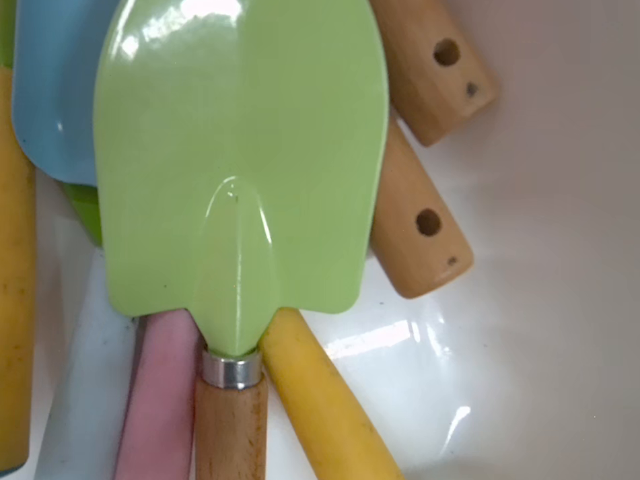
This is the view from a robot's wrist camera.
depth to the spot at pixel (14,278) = 10 cm
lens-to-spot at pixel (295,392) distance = 13 cm
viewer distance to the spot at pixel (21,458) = 10 cm
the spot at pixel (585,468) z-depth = 14 cm
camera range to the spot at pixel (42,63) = 10 cm
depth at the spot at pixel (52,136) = 11 cm
